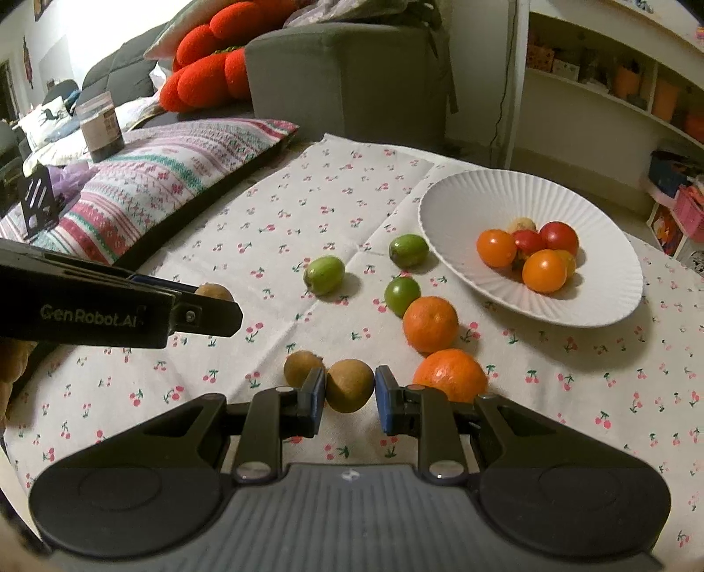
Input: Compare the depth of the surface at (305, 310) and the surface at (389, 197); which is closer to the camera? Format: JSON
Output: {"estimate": "surface at (305, 310)"}
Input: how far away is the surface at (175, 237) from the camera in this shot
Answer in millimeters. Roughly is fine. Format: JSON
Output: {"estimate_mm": 333}
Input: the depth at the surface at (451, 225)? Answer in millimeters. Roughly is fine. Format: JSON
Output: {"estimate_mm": 268}
